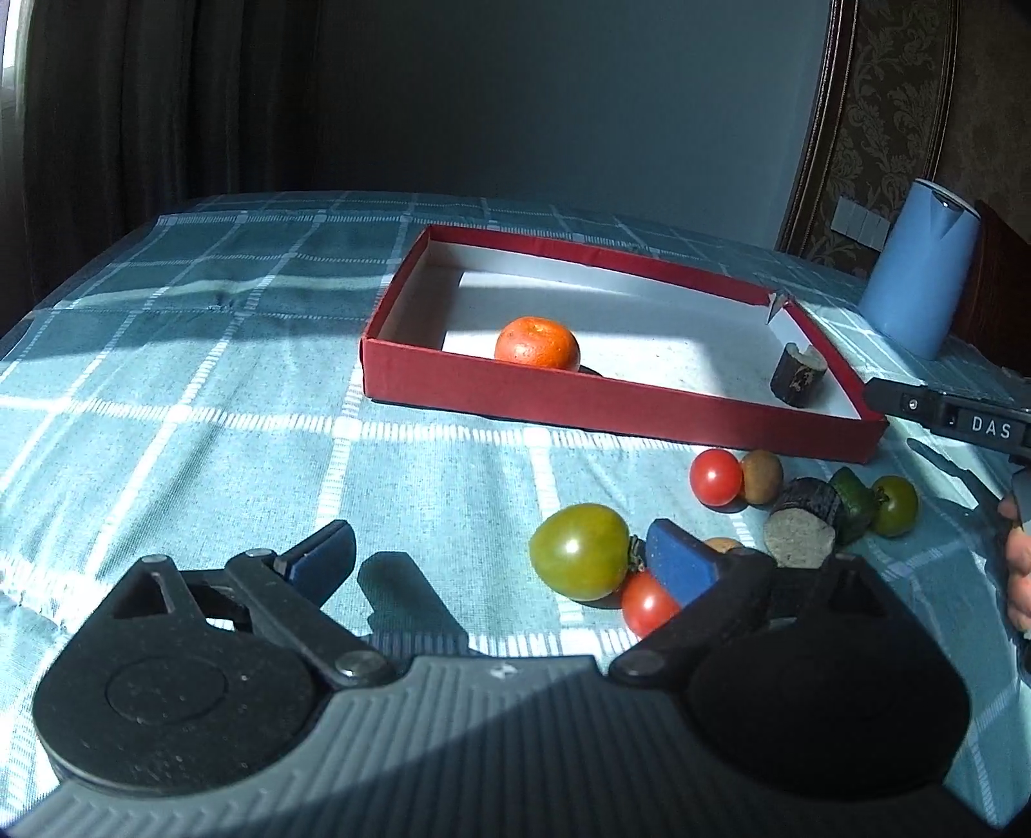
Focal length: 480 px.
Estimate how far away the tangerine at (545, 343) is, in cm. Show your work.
Real span ≈ 4.1 cm
Opposite edges: (497, 338), (579, 347)
Span in pixels = √((579 − 497)² + (347 − 338)²) = 82 px
Depth = focal length × real span / span in pixels = 480 × 4.1 / 82 = 24.0 cm
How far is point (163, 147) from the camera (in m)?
0.565
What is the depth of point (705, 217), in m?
1.050
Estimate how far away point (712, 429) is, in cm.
23.2
